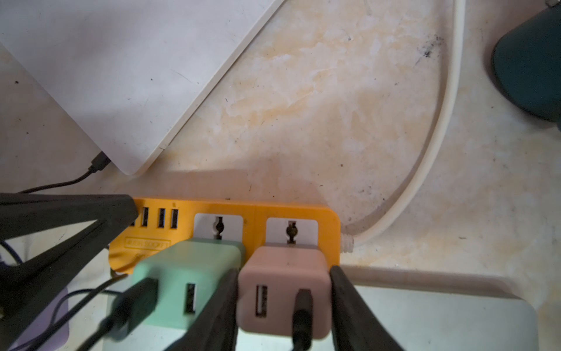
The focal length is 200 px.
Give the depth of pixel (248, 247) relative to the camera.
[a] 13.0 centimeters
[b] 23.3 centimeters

[a]

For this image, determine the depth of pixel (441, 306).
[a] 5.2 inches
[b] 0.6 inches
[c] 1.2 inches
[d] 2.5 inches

[a]

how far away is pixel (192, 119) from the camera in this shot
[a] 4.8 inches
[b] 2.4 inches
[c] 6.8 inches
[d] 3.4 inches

[c]

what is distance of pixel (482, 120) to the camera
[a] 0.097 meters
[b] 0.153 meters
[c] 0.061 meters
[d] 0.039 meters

[b]

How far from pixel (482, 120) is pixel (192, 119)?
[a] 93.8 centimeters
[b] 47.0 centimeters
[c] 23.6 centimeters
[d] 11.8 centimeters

[c]

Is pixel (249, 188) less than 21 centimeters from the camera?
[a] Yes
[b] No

[a]

